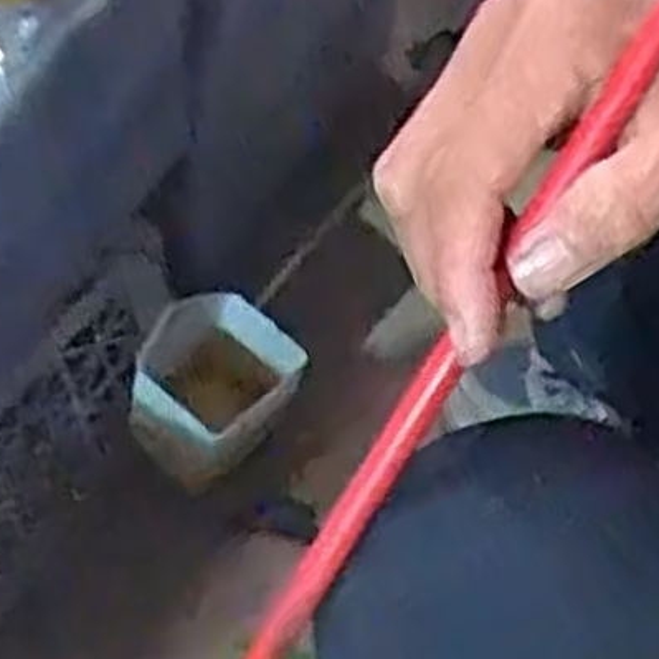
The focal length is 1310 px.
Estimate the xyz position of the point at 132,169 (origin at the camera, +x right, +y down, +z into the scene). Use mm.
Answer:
(-116, -94, 797)

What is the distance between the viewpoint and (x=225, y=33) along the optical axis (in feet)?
2.50

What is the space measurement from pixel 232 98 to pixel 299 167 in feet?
0.74

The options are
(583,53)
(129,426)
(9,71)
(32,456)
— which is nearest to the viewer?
(583,53)

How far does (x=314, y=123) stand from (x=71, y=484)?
0.40 meters

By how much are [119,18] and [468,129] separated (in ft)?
1.15

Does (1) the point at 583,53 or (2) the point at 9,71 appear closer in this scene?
(1) the point at 583,53

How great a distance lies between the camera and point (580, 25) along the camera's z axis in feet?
1.02

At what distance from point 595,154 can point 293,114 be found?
69.4cm

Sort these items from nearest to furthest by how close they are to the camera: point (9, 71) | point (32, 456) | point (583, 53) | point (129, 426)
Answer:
point (583, 53), point (9, 71), point (32, 456), point (129, 426)

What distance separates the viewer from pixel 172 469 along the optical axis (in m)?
0.81

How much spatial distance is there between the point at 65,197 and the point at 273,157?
0.966ft

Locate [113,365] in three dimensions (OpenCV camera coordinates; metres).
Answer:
(-0.126, 0.022, 0.775)

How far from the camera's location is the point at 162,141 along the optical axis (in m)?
0.80

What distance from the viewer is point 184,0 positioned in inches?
26.46

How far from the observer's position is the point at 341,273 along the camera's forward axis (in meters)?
0.93

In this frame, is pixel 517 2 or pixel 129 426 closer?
pixel 517 2

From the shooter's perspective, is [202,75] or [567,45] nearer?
[567,45]

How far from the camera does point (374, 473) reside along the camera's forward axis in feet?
1.12

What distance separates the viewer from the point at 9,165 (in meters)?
0.66

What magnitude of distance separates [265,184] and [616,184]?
0.74m

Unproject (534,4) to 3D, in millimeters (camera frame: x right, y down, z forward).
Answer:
(48, -76, 314)

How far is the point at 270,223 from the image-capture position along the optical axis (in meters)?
1.10
